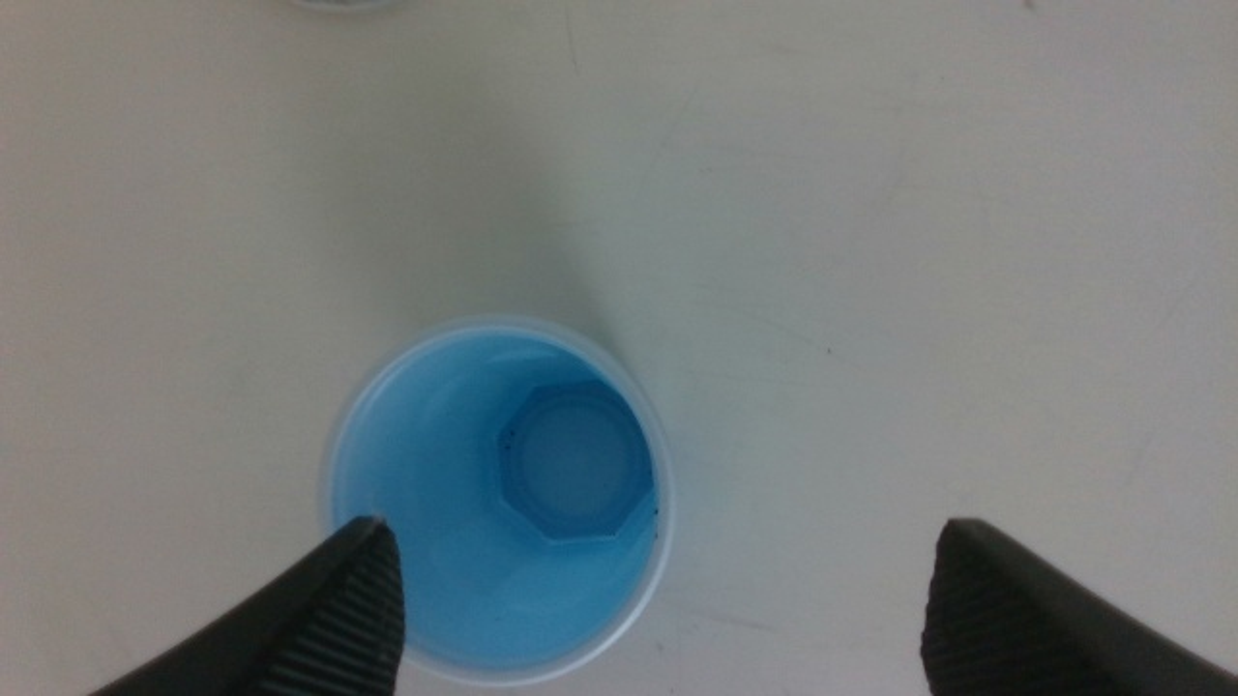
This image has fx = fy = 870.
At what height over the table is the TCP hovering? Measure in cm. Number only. 12.5
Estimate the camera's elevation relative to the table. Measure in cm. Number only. 24.4
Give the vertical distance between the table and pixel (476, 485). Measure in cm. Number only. 1.9
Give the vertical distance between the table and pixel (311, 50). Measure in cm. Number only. 0.0
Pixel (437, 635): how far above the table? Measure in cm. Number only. 7.2
